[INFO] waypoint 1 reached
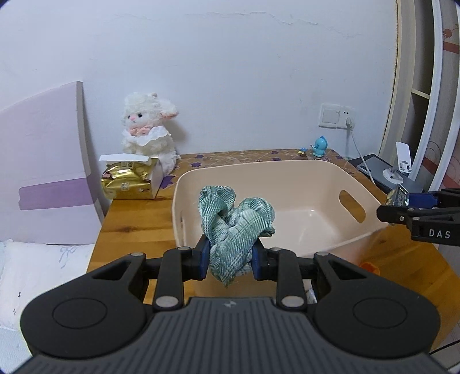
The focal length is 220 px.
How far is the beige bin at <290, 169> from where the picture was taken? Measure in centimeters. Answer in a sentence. It's 39.2cm away.
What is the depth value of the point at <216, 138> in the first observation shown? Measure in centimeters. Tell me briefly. 67.6cm or so.
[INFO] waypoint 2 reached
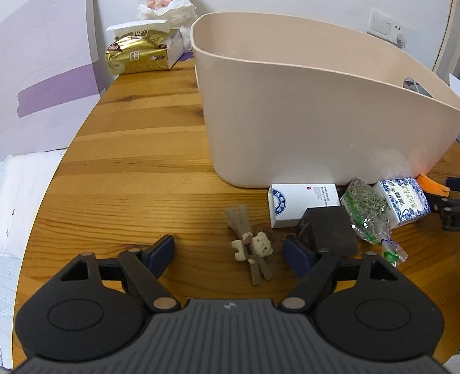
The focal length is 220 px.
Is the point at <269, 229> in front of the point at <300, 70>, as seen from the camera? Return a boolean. False
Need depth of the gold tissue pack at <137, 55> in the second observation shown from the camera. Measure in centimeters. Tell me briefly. 32.4cm or so.
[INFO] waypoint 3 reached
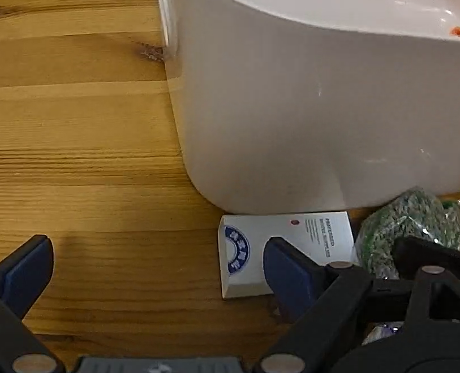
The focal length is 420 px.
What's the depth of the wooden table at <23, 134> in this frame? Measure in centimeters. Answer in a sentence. The wooden table at <23, 134> sits about 20.6cm away.
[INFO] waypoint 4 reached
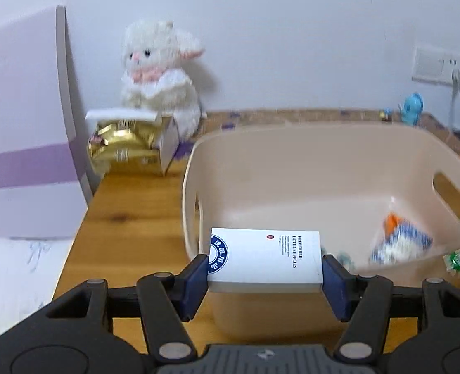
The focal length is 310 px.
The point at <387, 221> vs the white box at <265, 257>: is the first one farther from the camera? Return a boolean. True
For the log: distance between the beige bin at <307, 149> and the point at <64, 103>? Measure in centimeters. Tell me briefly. Approximately 50.6cm.
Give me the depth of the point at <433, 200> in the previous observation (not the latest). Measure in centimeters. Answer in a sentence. I'd say 17.3cm.
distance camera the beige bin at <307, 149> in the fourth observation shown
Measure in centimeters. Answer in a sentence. That's 36.0cm.
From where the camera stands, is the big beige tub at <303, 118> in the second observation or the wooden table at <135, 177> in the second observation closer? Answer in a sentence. The big beige tub is closer to the camera.
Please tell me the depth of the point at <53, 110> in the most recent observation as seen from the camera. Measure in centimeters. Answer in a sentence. The point at <53, 110> in the most recent observation sits about 55.8cm away.
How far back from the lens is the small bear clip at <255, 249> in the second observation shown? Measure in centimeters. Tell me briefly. 14.9cm, roughly.
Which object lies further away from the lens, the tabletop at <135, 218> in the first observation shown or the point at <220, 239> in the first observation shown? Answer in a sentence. The tabletop at <135, 218> in the first observation shown sits farther back.
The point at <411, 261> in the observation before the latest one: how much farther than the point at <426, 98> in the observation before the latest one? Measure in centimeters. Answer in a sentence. The point at <411, 261> in the observation before the latest one is 3.1cm farther back.
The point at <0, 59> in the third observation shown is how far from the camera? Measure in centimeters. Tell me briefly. Close to 23.4cm.
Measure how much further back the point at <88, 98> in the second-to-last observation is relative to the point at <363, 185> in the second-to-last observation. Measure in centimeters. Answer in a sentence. Depth difference is 5.6cm.
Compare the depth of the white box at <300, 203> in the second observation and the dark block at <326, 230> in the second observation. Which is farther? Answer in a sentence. My answer is the white box.
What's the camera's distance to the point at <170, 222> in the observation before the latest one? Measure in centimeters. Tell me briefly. Roughly 19.2cm from the viewpoint.
